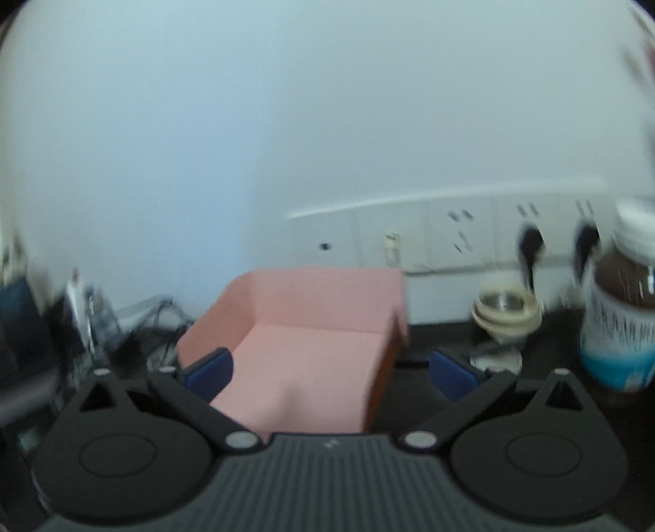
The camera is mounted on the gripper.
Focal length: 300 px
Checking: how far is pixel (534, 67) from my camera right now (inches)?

Roughly 8.6 inches.

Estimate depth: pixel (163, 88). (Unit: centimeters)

Roughly 34.9 centimeters.

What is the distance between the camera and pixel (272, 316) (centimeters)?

Roughly 31.6 centimeters.

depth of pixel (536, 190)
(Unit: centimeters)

Roughly 28.2 centimeters.

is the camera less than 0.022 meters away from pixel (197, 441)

No.

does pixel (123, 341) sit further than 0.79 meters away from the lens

No.

